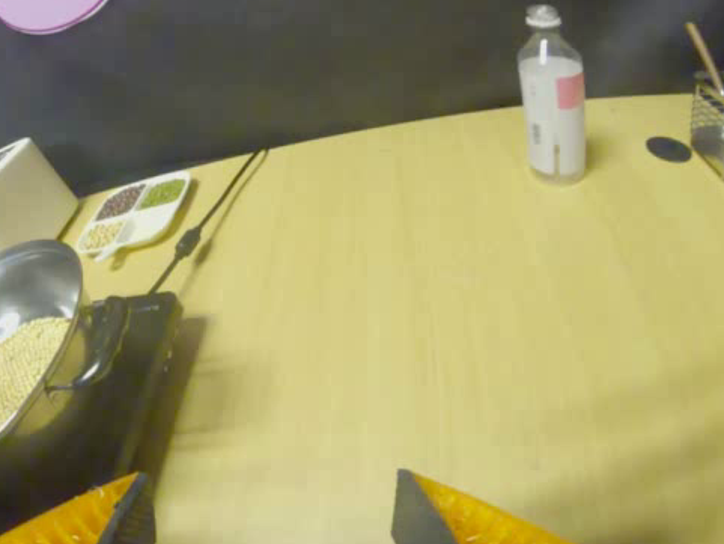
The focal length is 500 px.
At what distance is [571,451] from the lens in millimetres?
274

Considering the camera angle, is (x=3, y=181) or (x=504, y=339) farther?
(x=3, y=181)

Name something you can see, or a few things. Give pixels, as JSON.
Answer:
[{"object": "clear bottle", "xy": [551, 95]}, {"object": "dark cord", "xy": [190, 246]}]

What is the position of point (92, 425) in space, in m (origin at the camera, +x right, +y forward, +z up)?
(-0.189, 0.291, -0.126)

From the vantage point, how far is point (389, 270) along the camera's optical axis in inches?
17.31

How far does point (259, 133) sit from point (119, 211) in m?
0.237

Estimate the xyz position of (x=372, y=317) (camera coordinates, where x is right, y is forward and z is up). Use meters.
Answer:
(0.009, 0.404, -0.043)

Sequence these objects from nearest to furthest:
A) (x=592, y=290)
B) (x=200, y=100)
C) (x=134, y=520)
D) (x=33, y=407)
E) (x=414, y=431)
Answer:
(x=134, y=520), (x=33, y=407), (x=414, y=431), (x=592, y=290), (x=200, y=100)

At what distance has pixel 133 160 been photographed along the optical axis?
2.209ft

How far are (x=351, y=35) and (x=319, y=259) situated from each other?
1.056 ft

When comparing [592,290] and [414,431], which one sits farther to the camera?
[592,290]

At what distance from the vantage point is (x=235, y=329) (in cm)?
43.1

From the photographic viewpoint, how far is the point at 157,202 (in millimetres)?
609

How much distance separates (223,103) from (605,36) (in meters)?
0.524

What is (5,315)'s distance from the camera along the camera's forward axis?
393 millimetres

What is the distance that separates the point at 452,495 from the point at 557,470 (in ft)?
0.614

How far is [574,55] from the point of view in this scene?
372mm

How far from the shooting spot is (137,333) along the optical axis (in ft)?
1.186
